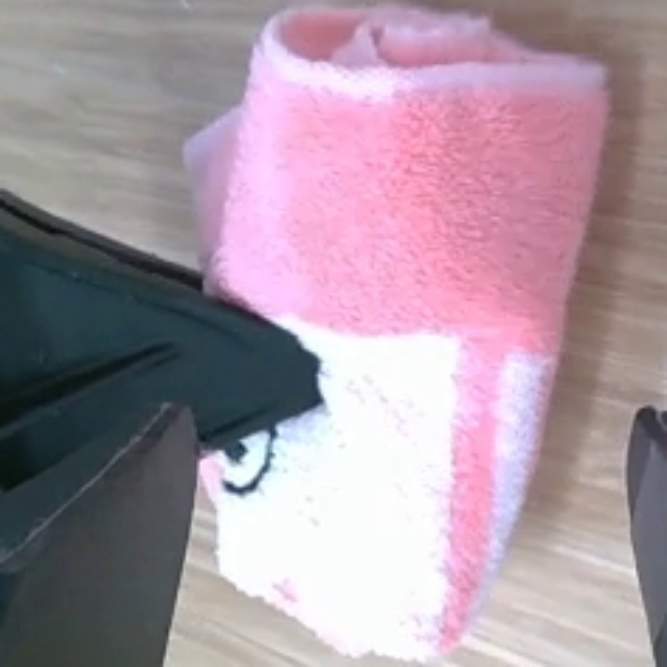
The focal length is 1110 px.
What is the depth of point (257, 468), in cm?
23.8
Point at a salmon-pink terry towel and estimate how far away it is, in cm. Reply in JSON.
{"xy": [395, 187], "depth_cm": 19.9}
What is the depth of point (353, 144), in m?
0.20
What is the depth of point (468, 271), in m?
0.20
